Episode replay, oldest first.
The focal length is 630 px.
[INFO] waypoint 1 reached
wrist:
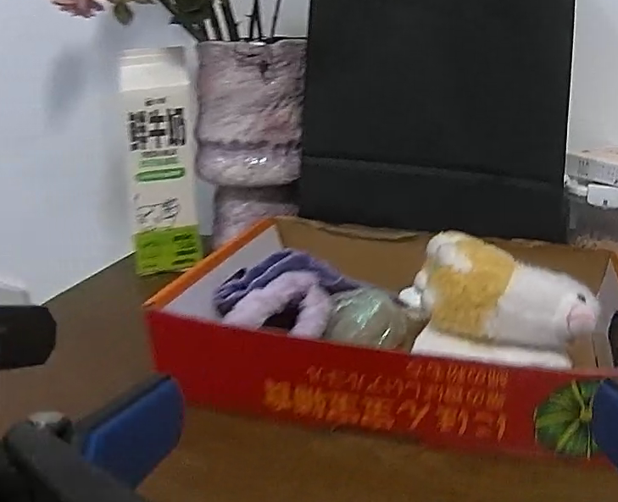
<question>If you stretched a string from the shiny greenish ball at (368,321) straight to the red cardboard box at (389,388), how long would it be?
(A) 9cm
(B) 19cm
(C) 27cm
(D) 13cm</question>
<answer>A</answer>
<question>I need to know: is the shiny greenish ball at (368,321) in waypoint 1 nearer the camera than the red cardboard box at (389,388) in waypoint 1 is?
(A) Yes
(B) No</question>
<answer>B</answer>
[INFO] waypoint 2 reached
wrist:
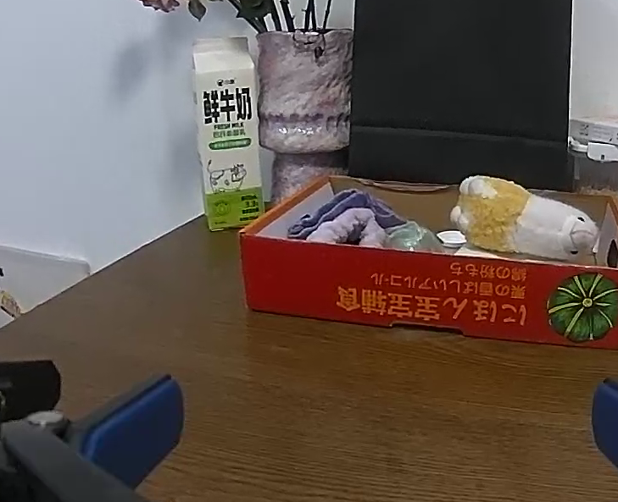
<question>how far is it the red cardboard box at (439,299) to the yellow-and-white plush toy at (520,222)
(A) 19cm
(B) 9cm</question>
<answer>B</answer>
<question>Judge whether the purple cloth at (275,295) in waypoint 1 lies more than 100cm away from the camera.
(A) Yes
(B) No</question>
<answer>B</answer>
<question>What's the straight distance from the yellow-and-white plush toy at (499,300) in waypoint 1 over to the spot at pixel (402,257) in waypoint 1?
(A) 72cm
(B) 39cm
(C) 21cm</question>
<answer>C</answer>
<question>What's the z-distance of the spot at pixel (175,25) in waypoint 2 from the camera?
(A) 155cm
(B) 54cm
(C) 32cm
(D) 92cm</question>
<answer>D</answer>
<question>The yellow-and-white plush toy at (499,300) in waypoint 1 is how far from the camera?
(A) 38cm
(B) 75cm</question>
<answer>A</answer>
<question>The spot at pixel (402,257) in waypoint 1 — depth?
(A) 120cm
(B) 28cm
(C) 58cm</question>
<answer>C</answer>
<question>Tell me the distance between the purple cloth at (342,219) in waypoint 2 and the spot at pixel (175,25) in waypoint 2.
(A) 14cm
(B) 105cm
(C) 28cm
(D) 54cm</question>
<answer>D</answer>
